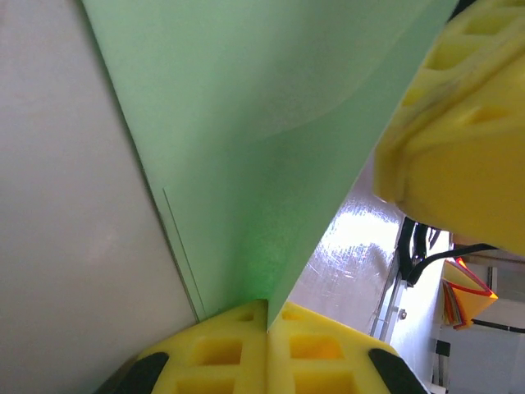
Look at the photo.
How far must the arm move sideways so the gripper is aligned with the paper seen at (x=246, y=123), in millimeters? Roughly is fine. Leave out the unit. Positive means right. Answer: -6
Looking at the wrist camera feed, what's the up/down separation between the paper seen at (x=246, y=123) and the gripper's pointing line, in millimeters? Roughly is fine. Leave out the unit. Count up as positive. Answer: +54
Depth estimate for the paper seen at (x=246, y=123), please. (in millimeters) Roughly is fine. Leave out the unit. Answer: 78
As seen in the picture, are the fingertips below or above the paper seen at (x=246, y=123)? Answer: below
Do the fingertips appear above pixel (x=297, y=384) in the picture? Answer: yes
